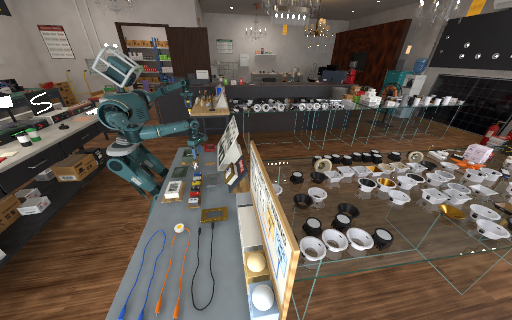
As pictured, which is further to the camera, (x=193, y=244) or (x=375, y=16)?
(x=375, y=16)

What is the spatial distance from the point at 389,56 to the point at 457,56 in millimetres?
1592

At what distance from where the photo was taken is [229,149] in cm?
118.6

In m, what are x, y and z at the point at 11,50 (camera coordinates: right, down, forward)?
(-4.875, -2.183, 3.669)

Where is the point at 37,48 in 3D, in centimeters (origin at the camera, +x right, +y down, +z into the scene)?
(-491.3, -250.7, 413.8)

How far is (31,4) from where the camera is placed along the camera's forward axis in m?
3.802

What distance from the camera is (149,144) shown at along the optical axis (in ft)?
11.493

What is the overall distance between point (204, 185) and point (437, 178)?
5.102 ft

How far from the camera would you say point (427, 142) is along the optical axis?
3815 mm

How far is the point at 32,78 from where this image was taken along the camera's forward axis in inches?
159.12

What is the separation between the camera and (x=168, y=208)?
0.935 meters

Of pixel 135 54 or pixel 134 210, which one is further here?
pixel 135 54

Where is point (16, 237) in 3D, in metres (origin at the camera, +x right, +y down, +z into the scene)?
(-1.802, 0.583, 1.385)

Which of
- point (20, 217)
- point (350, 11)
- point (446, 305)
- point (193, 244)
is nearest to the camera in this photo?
point (193, 244)

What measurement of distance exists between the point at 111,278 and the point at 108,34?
5271 mm

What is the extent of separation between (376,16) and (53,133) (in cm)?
905.8

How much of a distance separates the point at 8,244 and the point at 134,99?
1.412 m

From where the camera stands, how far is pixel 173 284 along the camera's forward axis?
624 millimetres

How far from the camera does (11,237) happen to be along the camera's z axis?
138.4 centimetres

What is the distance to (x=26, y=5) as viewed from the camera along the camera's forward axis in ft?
12.454

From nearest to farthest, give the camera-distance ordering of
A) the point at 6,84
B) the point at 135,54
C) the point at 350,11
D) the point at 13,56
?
the point at 6,84
the point at 13,56
the point at 350,11
the point at 135,54

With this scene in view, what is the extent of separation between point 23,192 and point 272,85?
12.072ft

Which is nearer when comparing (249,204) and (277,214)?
(277,214)
